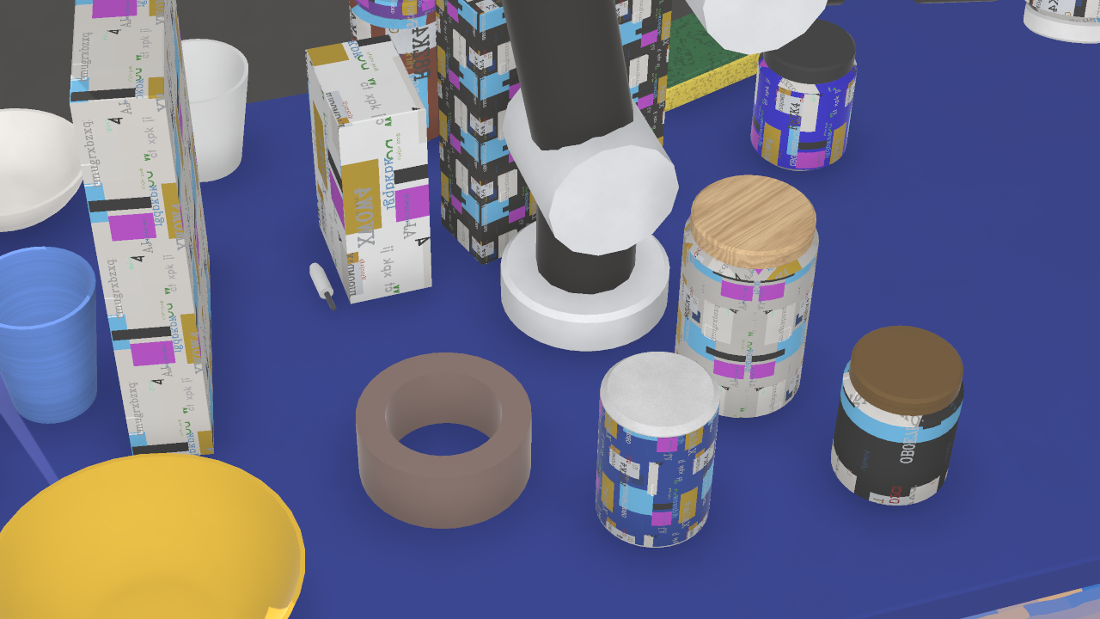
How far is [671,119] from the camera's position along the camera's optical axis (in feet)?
5.394

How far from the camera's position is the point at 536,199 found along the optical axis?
138.5 cm

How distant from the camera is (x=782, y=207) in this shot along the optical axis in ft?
4.361

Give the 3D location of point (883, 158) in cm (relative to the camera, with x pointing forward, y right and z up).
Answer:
(161.1, 26.1, 11.8)

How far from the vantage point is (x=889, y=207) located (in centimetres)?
156.7

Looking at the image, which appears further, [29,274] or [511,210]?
[511,210]

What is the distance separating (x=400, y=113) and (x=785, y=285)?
0.285 meters

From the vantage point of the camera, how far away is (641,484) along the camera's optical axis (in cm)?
126.9

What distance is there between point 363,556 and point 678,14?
1014mm

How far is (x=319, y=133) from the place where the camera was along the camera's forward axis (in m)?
1.450

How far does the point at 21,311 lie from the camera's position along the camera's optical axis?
1.389 meters

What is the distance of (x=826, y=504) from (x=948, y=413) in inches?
4.18

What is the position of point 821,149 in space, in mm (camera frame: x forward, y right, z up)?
(1578, 209, 123)

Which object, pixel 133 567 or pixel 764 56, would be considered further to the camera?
pixel 764 56

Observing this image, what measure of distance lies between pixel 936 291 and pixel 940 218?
0.273 feet

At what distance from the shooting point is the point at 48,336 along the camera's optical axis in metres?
1.320
